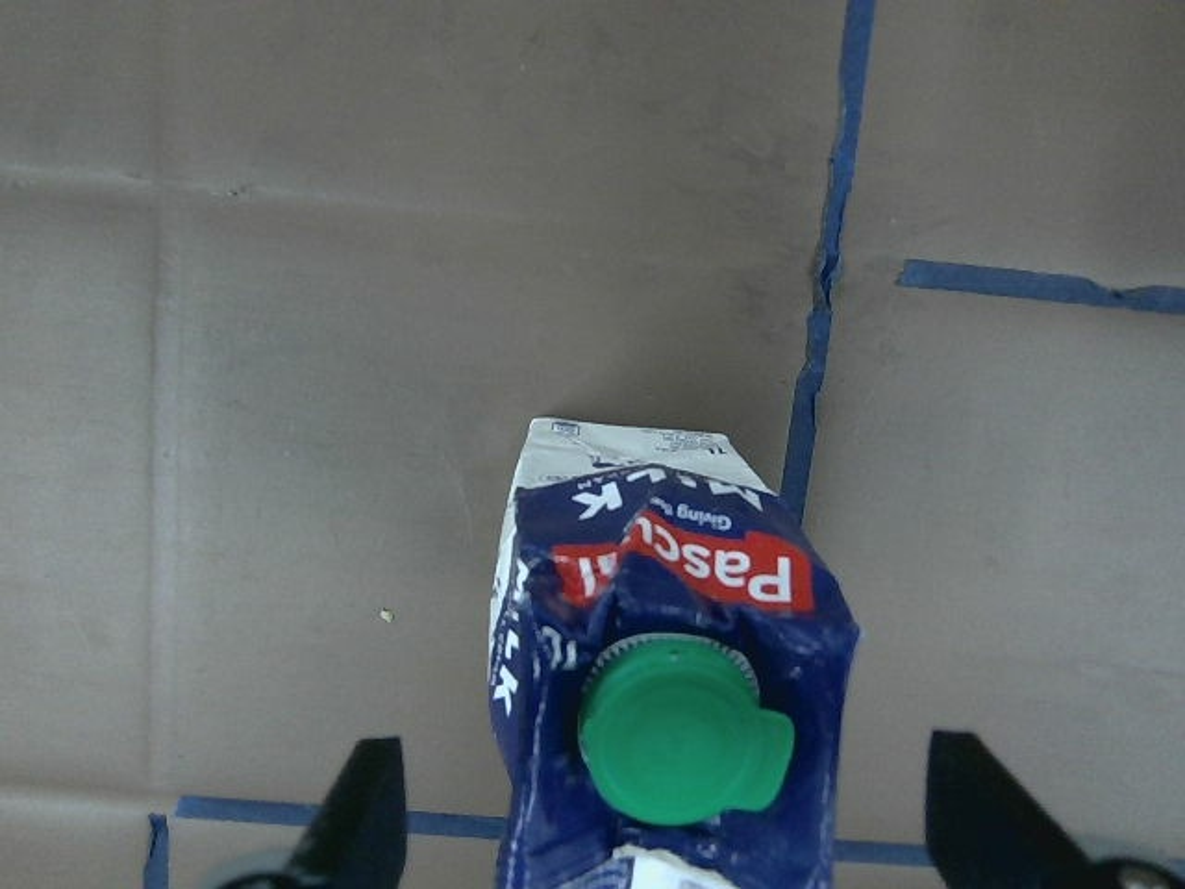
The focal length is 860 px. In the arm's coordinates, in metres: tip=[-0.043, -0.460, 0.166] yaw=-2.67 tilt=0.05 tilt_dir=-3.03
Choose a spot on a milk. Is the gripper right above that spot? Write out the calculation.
Milk: at (658, 667)
Spot straight below the gripper: (660, 756)
Offset right in the image ≈ -0.002 m
Offset up in the image ≈ 0.023 m
Image right, in the arm's axes = (cos(yaw), sin(yaw)) = (cos(-2.67), sin(-2.67)) = (-0.891, -0.454)
Image up, in the arm's axes = (-sin(yaw), cos(yaw)) = (0.454, -0.891)
Move = offset right × image right + offset up × image up = -0.002 × (-0.891, -0.454) + 0.023 × (0.454, -0.891) = (0.012, -0.020) m
Goal = tip + move = (-0.043, -0.460) + (0.012, -0.020) = (-0.031, -0.480) m
Length of the move = √(0.012² + (-0.020)²) = 0.023 m
Lined up (within 0.02 m)? 0.023 ≥ 0.02, so no
